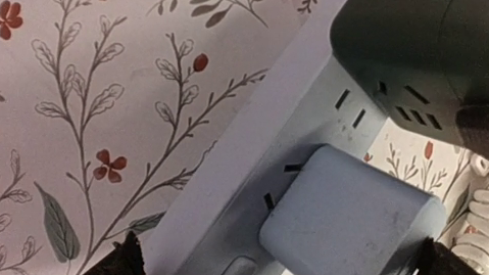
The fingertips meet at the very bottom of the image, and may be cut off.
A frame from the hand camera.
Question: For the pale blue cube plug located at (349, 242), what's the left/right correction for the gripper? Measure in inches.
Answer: 0.7 in right

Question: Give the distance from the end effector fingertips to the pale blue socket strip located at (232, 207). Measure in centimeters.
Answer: 2.3 cm

